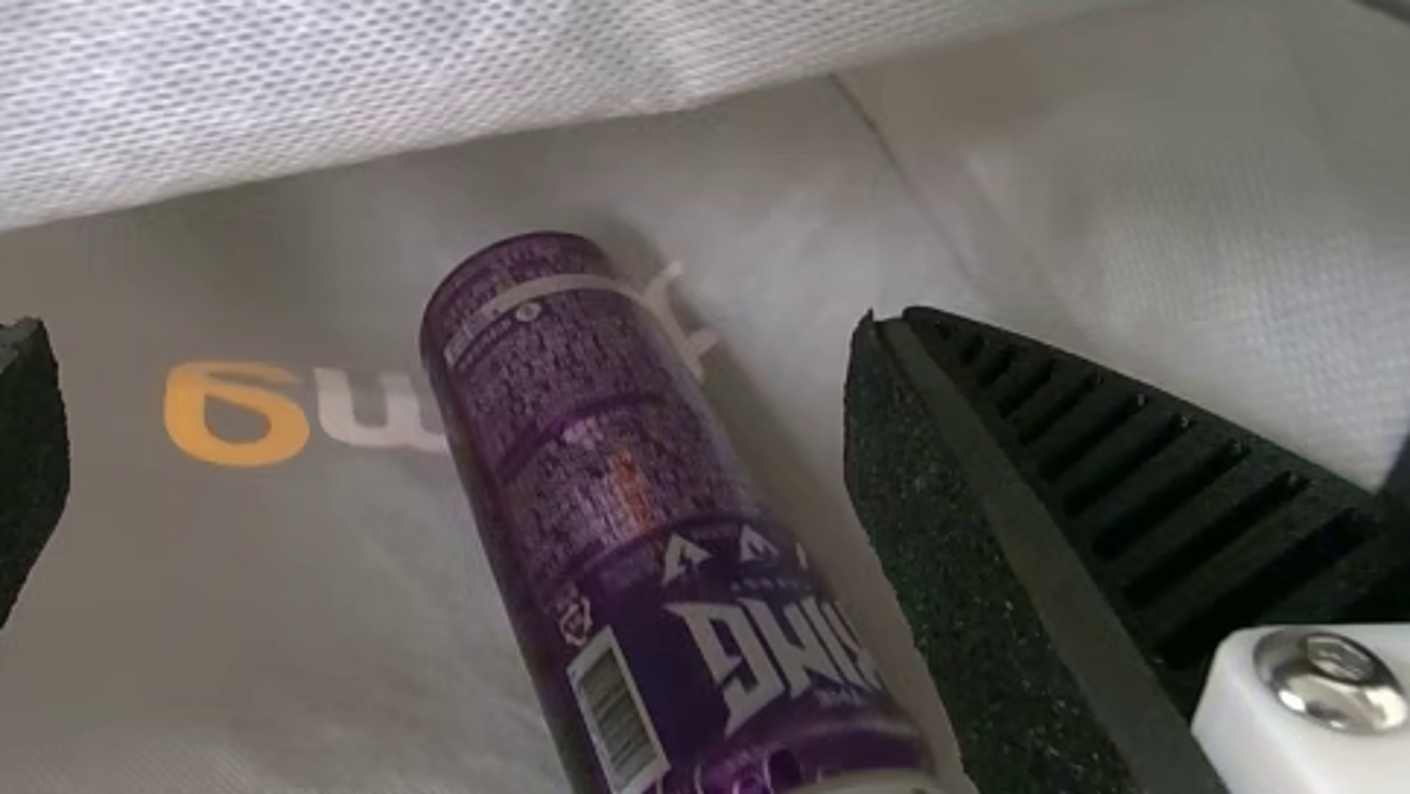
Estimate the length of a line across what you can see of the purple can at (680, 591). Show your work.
True size ≈ 5.5 cm
Edges: (522, 650), (801, 546)
Size in the image = √((801 - 522)² + (650 - 546)²) = 298 px
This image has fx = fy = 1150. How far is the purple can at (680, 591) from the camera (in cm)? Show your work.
Distance from the camera = focal length × true size / size in the image = 1150 × 5.5 / 298 = 21.2 cm
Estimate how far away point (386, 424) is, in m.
0.285
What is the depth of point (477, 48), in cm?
11.0
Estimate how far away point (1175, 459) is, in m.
0.084
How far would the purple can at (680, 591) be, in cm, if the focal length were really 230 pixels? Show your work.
Distance from the camera = focal length × true size / size in the image = 230 × 5.5 / 298 = 4.2 cm
